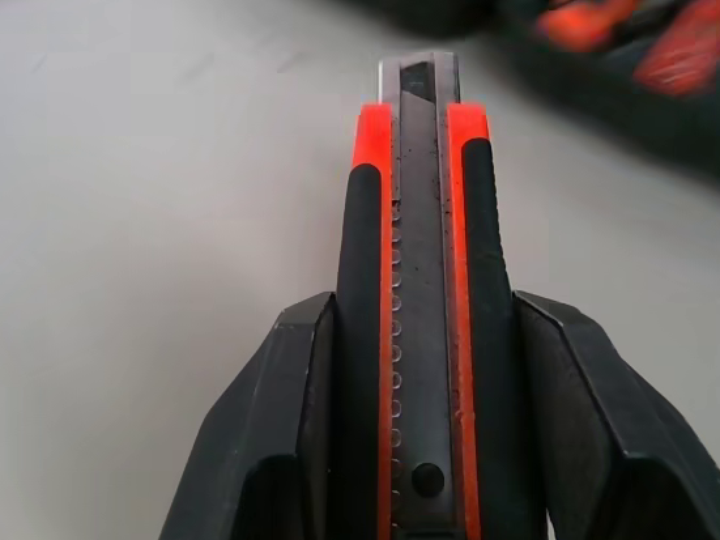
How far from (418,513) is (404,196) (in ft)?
0.200

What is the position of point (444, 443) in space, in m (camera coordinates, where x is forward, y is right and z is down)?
(0.077, 0.013, 0.026)

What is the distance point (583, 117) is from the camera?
0.588 ft

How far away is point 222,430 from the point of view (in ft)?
0.205

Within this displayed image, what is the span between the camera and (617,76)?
0.165 m

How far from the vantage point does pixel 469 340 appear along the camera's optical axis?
84 mm

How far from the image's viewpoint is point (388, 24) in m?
0.203

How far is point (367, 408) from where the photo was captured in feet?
0.260

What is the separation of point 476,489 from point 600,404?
0.023m

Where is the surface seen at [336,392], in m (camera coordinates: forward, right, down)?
(0.081, -0.004, 0.019)

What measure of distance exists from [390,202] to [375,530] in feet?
0.198

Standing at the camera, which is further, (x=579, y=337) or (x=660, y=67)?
(x=660, y=67)

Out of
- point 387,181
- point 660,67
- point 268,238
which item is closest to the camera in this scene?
point 387,181

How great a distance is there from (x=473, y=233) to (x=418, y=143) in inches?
1.21

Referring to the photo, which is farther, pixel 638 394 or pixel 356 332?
pixel 356 332

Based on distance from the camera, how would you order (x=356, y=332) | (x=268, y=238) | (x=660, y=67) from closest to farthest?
(x=356, y=332) < (x=268, y=238) < (x=660, y=67)

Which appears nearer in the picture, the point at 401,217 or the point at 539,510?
the point at 539,510

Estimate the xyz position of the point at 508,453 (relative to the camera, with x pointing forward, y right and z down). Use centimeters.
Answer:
(7.4, 2.2, 2.7)

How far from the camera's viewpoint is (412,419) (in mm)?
79

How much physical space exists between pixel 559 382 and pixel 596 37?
0.528 ft

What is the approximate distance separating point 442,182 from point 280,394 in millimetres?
62

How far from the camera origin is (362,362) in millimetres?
83

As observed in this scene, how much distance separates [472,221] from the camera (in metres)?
0.098
